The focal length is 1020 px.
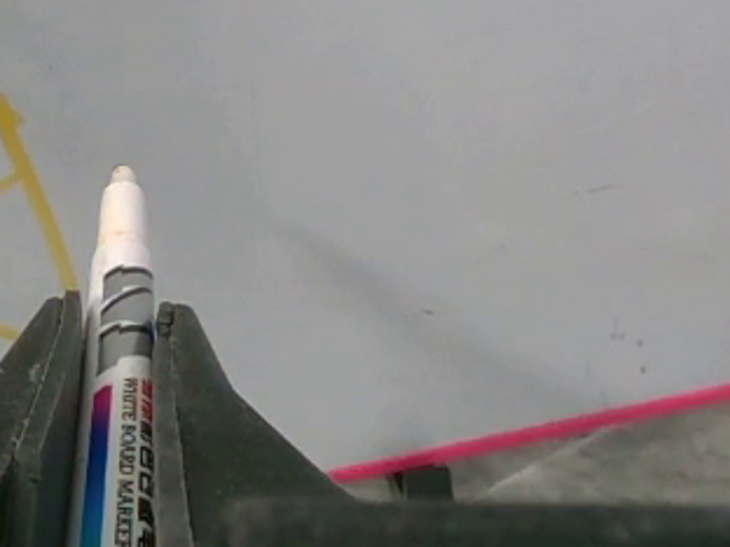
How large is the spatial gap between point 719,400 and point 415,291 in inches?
4.02

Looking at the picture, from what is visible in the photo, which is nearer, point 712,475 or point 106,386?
point 106,386

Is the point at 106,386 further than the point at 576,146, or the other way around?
the point at 576,146

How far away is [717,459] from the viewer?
341 millimetres

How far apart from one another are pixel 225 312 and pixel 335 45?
0.077 meters

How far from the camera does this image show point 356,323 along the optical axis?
10.75 inches

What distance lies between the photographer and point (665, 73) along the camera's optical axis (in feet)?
0.802

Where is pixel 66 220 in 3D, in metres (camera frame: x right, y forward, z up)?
(-0.072, 0.238, 0.012)

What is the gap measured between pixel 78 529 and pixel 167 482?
2.6 centimetres

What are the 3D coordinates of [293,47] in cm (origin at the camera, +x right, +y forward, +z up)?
(-1.6, 22.3, 5.0)

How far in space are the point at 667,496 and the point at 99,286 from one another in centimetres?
23.9

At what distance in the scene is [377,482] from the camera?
1.020ft

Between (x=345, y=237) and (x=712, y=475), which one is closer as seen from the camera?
(x=345, y=237)

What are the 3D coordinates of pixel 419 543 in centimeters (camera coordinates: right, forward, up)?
(0.2, 3.5, -0.9)

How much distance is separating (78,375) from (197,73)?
0.377 feet

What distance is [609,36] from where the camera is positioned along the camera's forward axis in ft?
0.774

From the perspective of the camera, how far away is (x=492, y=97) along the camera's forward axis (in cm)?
23.9

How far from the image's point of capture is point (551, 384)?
298mm

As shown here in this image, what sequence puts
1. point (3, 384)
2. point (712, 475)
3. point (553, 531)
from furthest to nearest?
1. point (712, 475)
2. point (3, 384)
3. point (553, 531)

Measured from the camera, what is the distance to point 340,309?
0.269m

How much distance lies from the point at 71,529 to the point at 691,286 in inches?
8.44

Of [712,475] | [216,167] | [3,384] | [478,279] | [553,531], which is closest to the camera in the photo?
[553,531]

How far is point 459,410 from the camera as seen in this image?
0.298 metres
